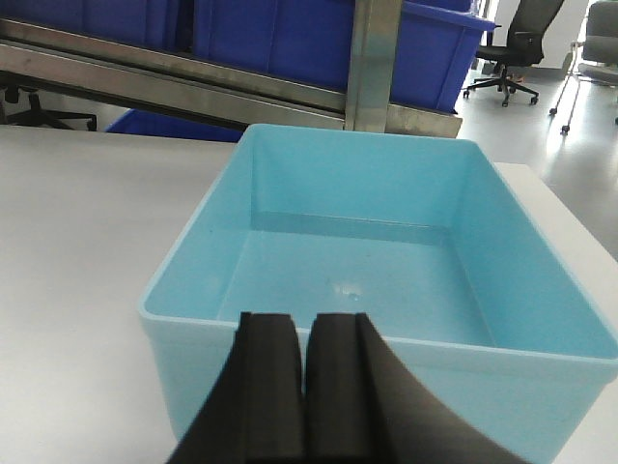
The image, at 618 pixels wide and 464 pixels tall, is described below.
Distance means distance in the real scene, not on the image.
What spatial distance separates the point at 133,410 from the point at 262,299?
136mm

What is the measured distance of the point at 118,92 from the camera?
749mm

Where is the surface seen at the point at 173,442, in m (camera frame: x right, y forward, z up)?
(-0.082, 0.290, -0.136)

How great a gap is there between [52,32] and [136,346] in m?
0.602

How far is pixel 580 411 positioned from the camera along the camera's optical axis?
0.774 feet

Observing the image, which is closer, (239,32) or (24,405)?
(24,405)

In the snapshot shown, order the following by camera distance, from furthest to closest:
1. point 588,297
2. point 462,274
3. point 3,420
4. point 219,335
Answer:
point 462,274, point 3,420, point 588,297, point 219,335

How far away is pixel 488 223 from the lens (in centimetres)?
42.1

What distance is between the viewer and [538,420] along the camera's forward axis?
0.793ft

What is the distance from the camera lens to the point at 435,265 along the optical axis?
18.56 inches

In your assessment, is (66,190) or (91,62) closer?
(66,190)

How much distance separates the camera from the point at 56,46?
0.748 meters

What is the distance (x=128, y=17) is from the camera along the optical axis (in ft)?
2.477

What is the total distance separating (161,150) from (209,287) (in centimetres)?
40.0

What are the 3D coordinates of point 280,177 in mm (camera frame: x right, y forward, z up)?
(-31, 533, 43)

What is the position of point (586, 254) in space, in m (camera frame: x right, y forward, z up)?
(0.298, 0.516, -0.041)

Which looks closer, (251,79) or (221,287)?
(221,287)

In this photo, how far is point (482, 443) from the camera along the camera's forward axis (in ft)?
0.223

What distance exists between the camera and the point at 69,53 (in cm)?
74.7

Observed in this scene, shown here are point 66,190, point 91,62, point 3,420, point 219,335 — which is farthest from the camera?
point 91,62

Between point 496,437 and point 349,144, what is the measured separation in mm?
328

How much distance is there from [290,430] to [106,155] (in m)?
0.664

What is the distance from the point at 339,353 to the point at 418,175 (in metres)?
0.438
